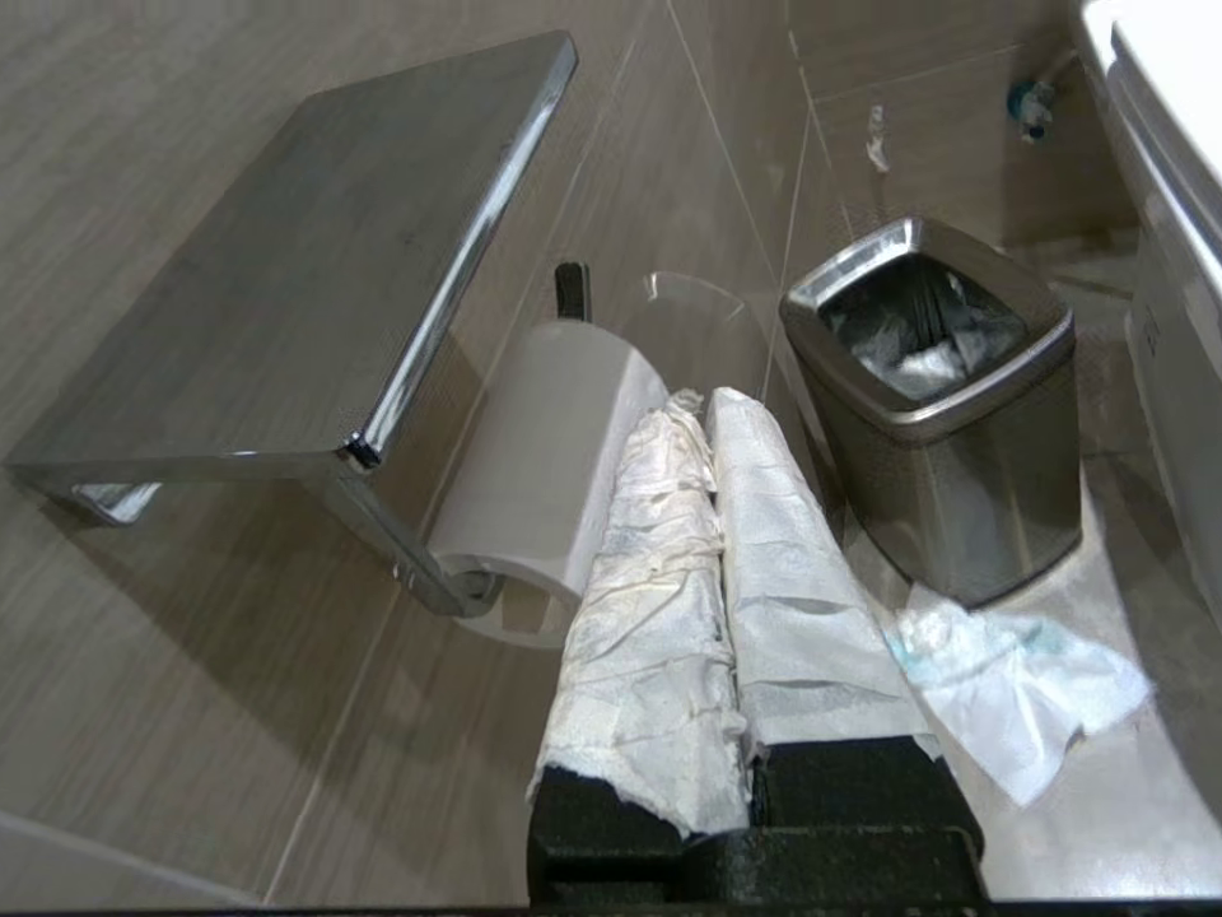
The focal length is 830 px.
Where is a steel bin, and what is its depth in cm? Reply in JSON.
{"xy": [934, 422], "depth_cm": 64.7}
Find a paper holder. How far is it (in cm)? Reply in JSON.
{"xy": [318, 282], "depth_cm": 20.4}
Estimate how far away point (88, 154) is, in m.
0.218
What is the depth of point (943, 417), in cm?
64.5
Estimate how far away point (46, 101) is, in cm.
20.9
